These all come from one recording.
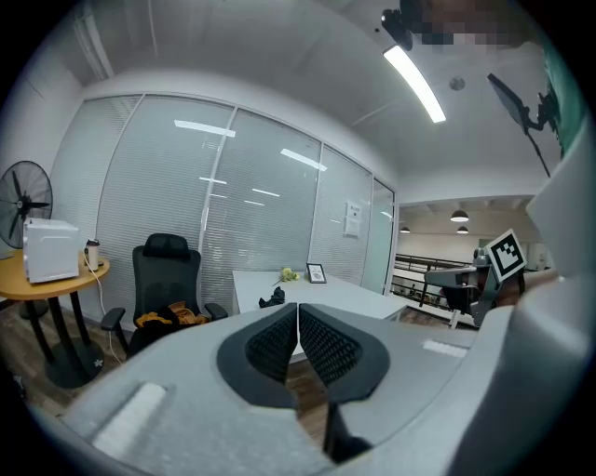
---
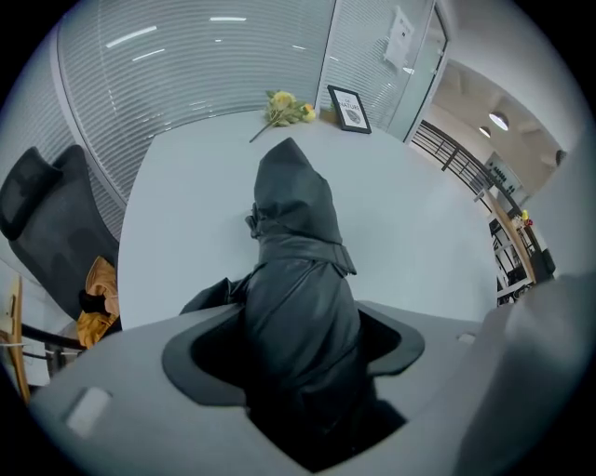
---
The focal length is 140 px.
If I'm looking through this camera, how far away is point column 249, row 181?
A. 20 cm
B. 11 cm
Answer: A
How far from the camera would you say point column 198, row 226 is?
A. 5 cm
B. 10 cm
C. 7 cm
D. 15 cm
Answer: D
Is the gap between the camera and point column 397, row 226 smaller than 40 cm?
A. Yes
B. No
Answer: A
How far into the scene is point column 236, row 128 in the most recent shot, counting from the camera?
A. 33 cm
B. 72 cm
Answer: A
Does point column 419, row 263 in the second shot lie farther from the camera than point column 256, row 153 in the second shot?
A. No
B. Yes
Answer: A
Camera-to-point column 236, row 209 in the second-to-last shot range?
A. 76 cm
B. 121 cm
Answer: B
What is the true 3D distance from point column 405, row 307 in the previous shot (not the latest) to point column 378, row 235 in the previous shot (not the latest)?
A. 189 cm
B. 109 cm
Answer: A
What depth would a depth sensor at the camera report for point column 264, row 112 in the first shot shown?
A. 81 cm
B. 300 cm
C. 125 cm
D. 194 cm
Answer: C
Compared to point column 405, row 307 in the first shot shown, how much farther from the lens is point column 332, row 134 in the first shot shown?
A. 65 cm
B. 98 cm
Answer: B
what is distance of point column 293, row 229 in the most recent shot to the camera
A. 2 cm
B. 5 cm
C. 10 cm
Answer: C
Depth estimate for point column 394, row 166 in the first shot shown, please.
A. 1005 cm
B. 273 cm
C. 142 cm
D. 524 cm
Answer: B
